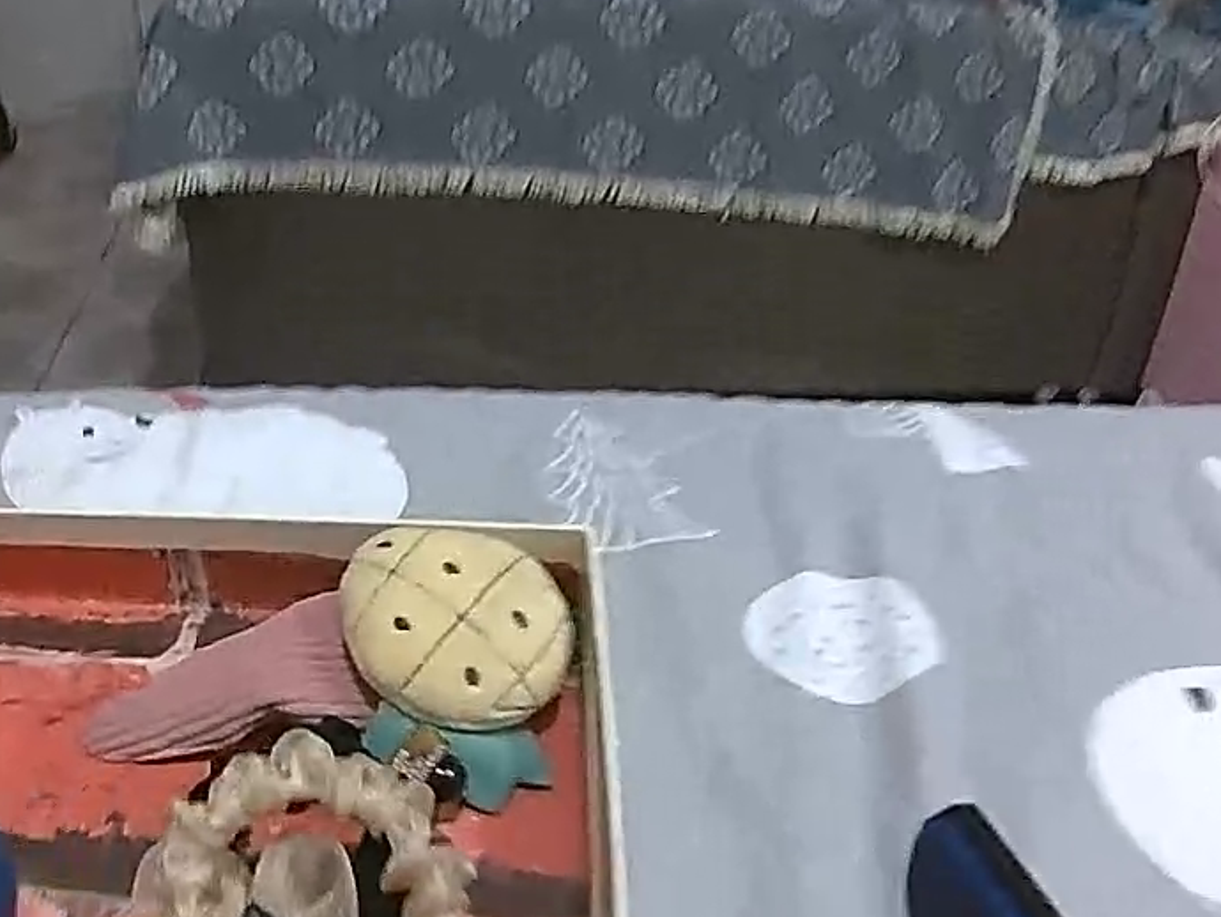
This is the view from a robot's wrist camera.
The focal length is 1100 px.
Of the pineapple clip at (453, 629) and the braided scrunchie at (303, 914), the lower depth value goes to the braided scrunchie.
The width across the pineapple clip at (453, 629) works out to 5.4 cm.
